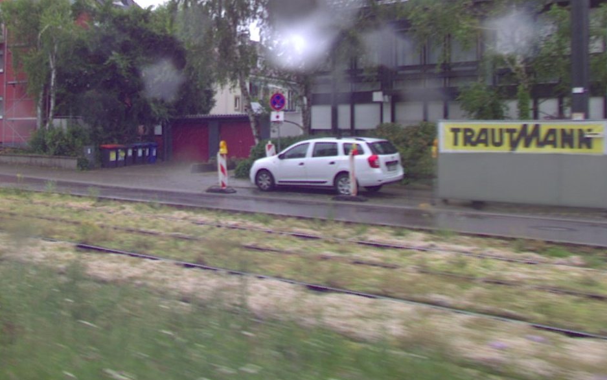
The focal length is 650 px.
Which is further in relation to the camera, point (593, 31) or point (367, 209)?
point (593, 31)

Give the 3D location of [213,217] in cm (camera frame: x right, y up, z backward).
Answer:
(-175, -52, -1250)

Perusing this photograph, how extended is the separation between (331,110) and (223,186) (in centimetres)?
744

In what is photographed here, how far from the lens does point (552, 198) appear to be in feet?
48.9

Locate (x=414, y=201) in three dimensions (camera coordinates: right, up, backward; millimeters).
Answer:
(2746, -248, -17355)

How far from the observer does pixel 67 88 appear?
3110 centimetres

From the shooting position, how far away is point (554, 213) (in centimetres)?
1497

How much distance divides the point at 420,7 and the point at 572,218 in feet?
26.1

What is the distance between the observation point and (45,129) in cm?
3485

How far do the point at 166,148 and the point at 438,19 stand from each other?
17597 millimetres

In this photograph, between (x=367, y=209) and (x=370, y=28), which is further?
(x=370, y=28)

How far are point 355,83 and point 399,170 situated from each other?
913cm

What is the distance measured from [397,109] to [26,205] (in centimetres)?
1579

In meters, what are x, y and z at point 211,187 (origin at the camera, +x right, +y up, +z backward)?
(-3.00, 0.04, -20.92)

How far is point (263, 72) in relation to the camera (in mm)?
24953

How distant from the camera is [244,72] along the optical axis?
22.8 metres

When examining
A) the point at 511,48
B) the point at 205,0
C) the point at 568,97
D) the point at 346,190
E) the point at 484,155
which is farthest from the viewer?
the point at 205,0

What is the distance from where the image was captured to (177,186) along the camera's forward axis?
21.6 metres

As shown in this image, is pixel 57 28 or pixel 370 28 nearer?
pixel 370 28

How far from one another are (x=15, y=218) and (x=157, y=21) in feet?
72.4

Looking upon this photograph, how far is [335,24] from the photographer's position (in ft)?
64.6

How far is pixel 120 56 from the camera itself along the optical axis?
1152 inches

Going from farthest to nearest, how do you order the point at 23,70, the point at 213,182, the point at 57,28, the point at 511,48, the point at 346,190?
1. the point at 23,70
2. the point at 57,28
3. the point at 213,182
4. the point at 511,48
5. the point at 346,190
